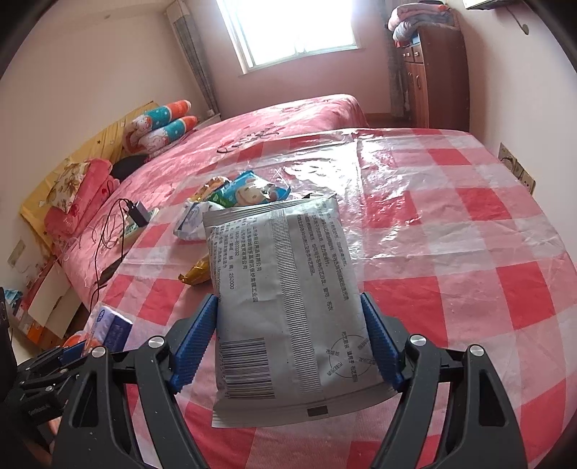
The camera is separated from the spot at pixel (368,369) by 0.09 m.
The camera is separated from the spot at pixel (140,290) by 0.22 m.
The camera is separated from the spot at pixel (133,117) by 1.68 m.
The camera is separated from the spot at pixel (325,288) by 0.11 m.
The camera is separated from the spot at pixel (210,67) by 2.14 m.
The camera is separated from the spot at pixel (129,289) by 0.23 m.
